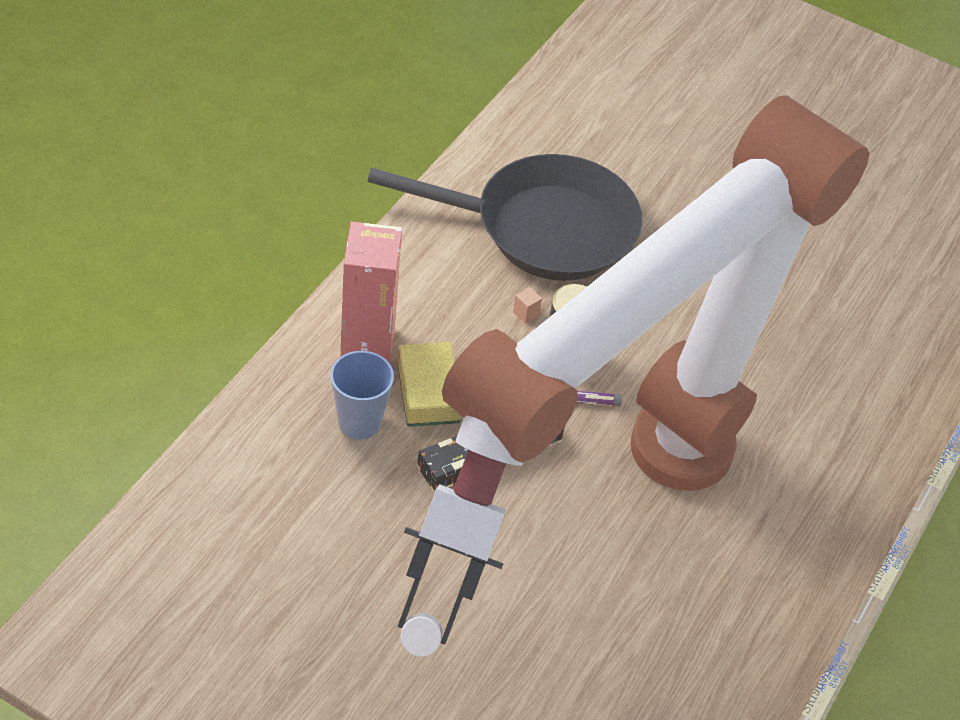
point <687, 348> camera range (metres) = 2.16
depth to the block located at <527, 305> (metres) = 2.40
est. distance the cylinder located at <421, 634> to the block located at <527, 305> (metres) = 0.60
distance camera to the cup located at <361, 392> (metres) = 2.29
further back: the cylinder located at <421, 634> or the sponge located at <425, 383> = sponge
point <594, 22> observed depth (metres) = 2.86
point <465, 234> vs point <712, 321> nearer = point <712, 321>
